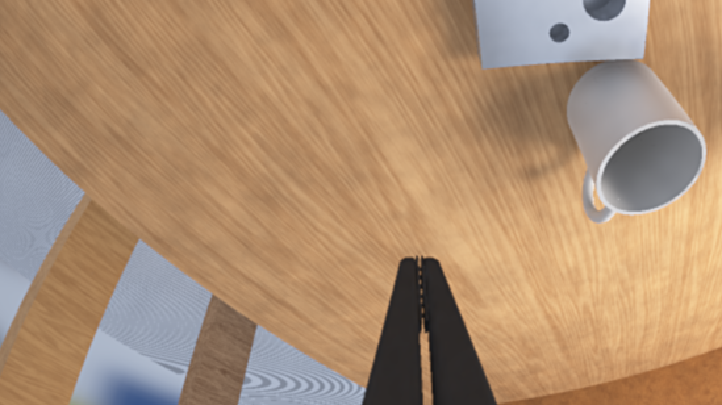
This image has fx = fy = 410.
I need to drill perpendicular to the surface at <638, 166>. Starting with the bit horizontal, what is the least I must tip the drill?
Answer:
0 deg
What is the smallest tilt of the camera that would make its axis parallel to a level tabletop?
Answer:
43 deg
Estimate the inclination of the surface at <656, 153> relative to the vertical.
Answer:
0 deg
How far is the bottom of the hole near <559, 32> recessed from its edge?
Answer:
1 cm
